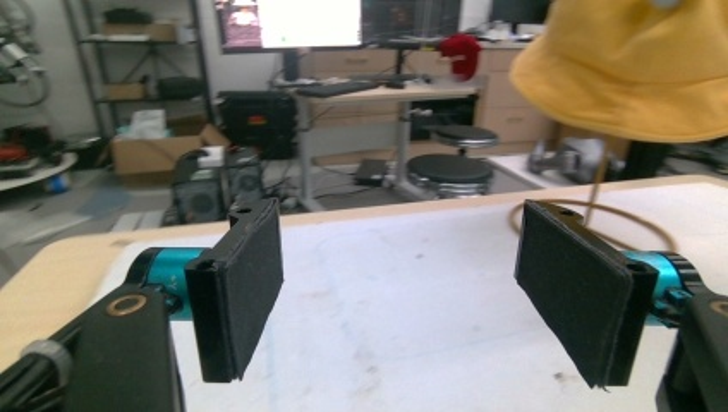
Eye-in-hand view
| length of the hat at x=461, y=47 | 0.2 m. |
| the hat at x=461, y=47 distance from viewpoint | 1.6 m. |
